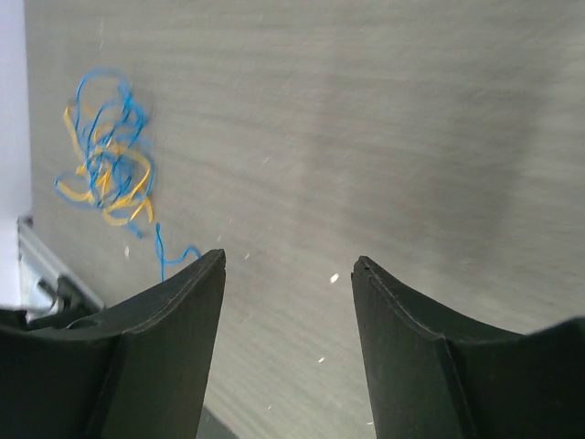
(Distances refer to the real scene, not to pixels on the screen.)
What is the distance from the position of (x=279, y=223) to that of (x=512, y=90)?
15.9 centimetres

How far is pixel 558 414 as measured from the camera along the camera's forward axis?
0.132 feet

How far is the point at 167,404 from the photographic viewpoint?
85 millimetres

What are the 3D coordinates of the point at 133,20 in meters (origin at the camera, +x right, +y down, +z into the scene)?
(-0.154, -0.191, 0.341)

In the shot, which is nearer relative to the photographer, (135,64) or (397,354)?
(397,354)

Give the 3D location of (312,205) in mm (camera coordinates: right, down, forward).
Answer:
(12, -9, 237)

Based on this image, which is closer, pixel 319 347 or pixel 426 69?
pixel 426 69

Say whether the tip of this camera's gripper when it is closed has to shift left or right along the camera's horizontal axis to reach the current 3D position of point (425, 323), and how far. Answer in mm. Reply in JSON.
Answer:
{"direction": "right", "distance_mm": 32}

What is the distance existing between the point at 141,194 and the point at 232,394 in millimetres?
215

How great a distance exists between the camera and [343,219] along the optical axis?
224mm

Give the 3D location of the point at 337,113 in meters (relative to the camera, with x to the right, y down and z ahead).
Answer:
(0.027, -0.064, 0.217)

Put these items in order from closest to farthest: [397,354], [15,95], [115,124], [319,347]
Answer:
[397,354], [319,347], [115,124], [15,95]

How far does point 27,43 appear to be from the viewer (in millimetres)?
518

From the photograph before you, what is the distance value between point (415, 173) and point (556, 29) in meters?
0.08

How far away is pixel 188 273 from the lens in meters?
0.12

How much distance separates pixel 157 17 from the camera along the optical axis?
31.7cm

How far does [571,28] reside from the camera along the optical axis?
0.15m

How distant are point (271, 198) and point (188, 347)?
167mm

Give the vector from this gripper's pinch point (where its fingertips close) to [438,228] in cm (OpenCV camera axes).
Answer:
(7.9, -1.3, 3.9)

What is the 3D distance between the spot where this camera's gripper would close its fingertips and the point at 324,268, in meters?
0.09

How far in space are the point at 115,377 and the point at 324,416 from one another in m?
0.23

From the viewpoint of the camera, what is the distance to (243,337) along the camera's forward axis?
29.8cm

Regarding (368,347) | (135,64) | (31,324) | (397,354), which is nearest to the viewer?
(397,354)

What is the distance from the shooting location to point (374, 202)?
21.0cm

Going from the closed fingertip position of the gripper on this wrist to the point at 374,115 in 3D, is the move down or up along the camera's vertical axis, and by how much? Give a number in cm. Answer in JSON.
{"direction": "up", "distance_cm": 7.7}

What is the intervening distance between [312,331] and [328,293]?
0.03 meters
